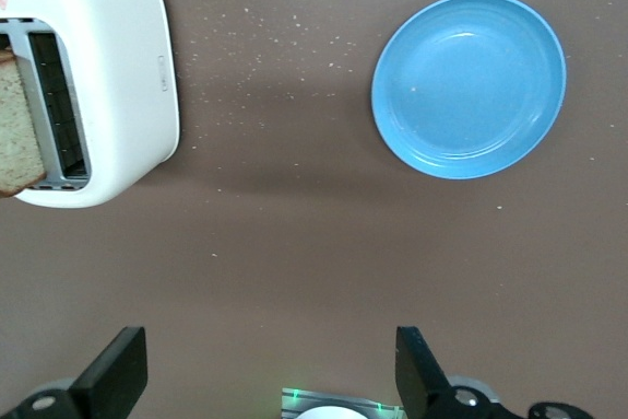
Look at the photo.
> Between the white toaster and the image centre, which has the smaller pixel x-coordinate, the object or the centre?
the object
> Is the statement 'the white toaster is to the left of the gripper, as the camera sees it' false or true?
true
